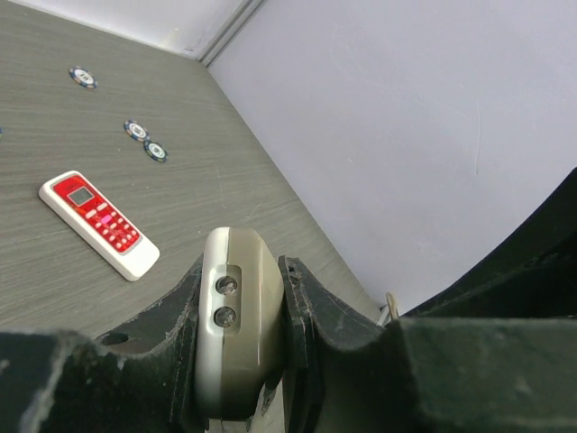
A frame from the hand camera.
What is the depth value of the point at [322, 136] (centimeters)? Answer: Around 87 centimeters.
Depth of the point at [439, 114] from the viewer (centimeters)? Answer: About 77 centimeters.
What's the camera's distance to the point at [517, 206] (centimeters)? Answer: 74 centimeters or so.
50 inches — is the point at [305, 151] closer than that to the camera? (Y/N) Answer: Y
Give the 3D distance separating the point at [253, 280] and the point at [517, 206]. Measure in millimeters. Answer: That's roughly 776 millimeters.
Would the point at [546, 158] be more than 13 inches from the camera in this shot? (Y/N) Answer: Y
